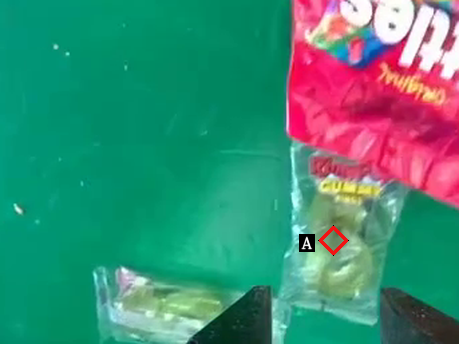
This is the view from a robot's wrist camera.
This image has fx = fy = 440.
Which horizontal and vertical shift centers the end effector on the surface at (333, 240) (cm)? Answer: 0.5 centimeters to the right, then 0.2 centimeters up
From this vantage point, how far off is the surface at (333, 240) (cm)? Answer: 14.8 centimeters
